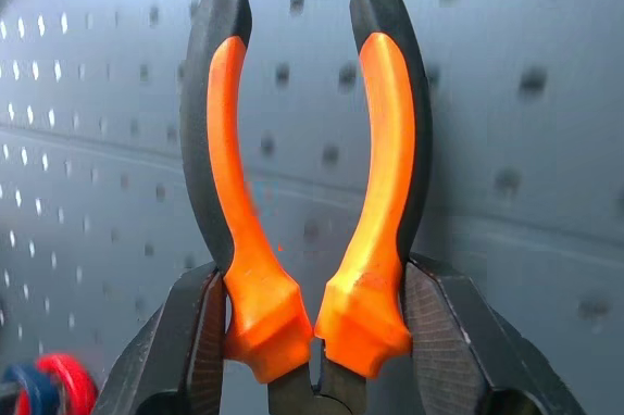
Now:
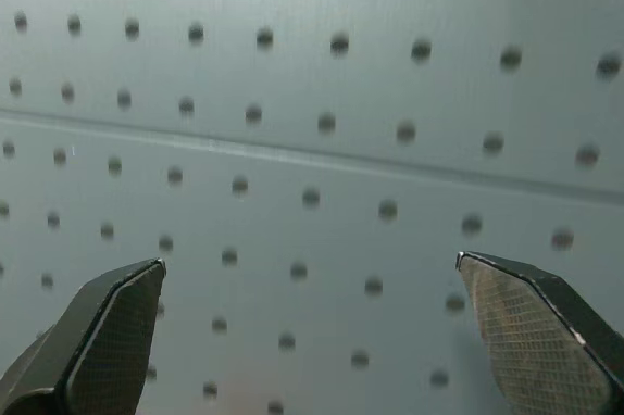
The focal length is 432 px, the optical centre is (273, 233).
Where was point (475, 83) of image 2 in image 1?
out of view
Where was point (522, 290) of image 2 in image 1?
on the gripper
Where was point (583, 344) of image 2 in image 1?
on the gripper
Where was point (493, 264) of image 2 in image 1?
on the gripper
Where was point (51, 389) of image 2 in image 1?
on the gripper
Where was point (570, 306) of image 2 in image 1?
on the gripper
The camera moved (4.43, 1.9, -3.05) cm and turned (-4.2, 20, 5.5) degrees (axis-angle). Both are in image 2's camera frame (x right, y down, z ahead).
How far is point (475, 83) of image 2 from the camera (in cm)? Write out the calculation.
Same point in image 1: out of view, so can't triangulate
Depth by eye ≈ 13.4 cm
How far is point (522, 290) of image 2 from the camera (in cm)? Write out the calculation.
Same point in image 1: it moves with the camera, so can't triangulate
Depth by eye ≈ 7.9 cm
